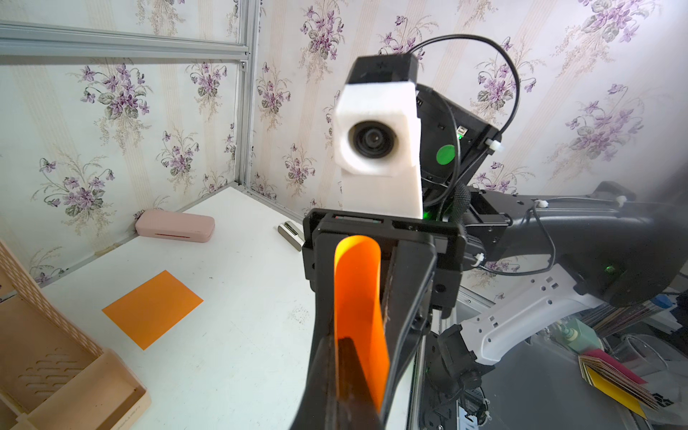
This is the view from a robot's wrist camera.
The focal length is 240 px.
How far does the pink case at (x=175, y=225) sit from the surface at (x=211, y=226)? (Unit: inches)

roughly 3.2 in

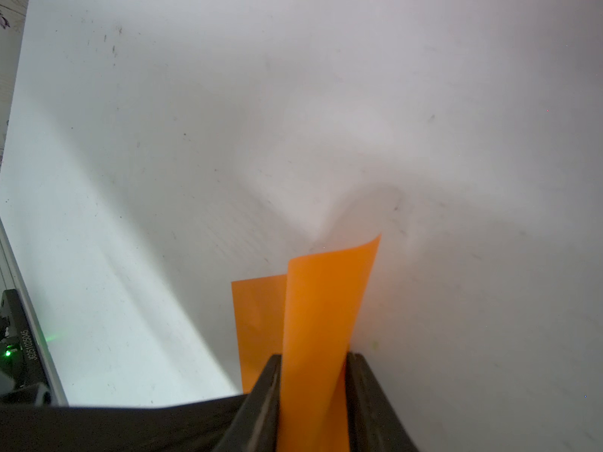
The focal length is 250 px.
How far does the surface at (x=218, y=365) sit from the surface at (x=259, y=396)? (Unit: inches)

roughly 2.6 in

